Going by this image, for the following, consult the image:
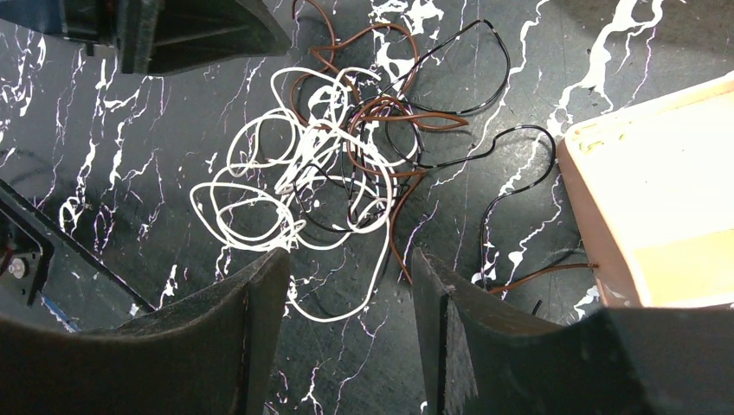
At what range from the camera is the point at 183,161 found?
28.3 centimetres

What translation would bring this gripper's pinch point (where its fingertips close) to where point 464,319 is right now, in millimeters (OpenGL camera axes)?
(27, -4, 75)

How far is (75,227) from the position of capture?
1.091 feet

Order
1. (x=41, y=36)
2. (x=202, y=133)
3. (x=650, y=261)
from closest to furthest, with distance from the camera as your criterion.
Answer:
(x=650, y=261) → (x=202, y=133) → (x=41, y=36)

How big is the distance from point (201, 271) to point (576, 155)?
0.838 feet

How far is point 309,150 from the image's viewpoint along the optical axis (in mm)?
242

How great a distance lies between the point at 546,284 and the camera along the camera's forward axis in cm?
19.5

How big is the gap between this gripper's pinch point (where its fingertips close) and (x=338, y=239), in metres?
0.089

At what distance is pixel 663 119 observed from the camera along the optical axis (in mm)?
171

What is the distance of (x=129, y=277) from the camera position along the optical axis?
31.0cm

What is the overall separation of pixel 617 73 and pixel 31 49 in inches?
18.56

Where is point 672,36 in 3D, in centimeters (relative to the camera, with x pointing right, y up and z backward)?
(14.0, 8.1, -17.1)

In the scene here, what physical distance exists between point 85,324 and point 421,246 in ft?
1.062

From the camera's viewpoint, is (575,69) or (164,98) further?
(164,98)

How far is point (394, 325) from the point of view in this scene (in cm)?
22.6

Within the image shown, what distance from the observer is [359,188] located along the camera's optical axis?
23.0cm

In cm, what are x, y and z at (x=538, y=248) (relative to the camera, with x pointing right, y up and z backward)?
(8.9, -1.9, -19.5)

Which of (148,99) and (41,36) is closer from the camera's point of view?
(148,99)

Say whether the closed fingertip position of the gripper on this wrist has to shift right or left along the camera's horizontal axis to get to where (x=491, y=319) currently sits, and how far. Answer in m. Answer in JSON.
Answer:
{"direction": "right", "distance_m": 0.033}

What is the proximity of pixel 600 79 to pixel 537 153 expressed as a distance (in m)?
0.045

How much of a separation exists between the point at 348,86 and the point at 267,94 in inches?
2.38

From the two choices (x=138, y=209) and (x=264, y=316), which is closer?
(x=264, y=316)

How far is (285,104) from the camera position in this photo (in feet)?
0.814

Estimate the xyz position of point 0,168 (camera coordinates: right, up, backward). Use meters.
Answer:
(-0.368, 0.043, -0.372)

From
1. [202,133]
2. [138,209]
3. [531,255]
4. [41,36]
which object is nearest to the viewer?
[531,255]

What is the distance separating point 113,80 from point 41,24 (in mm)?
83

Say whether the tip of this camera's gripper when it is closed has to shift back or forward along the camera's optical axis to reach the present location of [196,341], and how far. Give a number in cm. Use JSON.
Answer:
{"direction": "back", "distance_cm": 8.2}
